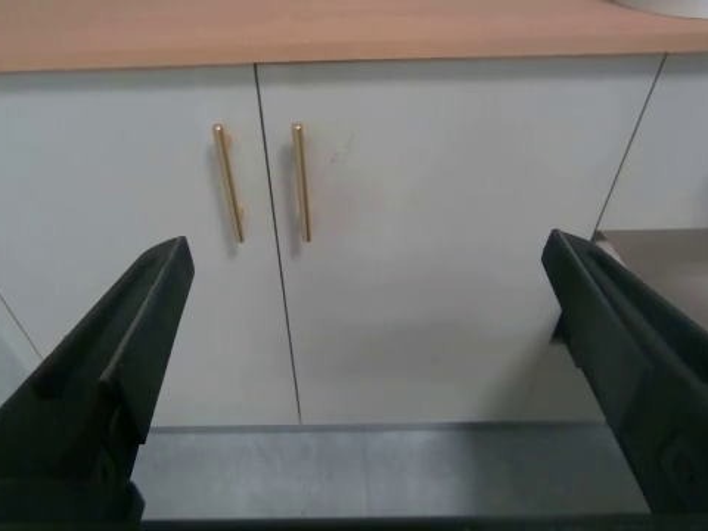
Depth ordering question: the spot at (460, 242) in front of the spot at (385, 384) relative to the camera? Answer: yes
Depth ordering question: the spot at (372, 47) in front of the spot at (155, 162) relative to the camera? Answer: yes
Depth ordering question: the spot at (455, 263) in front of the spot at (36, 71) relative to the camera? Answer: no
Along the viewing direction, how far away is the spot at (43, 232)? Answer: 58.3cm
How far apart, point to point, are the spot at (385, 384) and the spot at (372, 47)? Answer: 56.6cm
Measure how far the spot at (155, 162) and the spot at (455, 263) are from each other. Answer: 40.1cm
